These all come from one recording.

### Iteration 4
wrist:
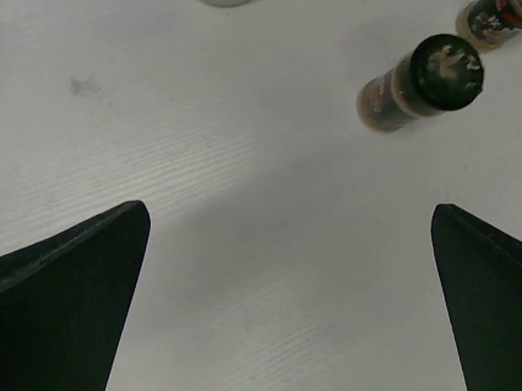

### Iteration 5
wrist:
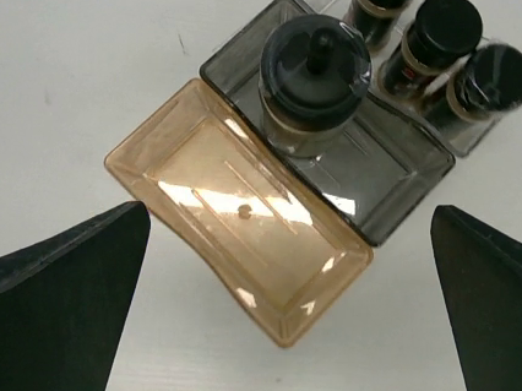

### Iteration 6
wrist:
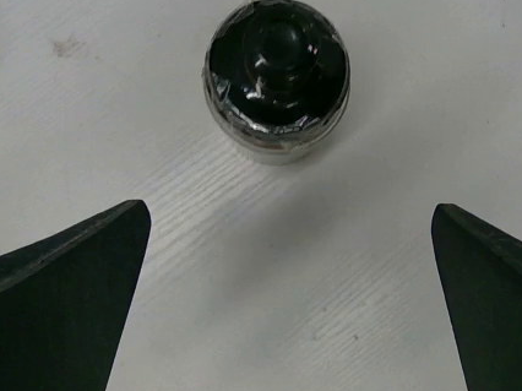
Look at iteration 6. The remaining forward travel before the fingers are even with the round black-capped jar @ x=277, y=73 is 4.9 centimetres.
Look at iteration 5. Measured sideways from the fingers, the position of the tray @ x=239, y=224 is 4.5 centimetres to the left.
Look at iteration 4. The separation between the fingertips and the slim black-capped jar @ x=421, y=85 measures 12.2 centimetres.
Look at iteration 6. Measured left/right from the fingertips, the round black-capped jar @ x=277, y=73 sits 0.5 centimetres to the left.
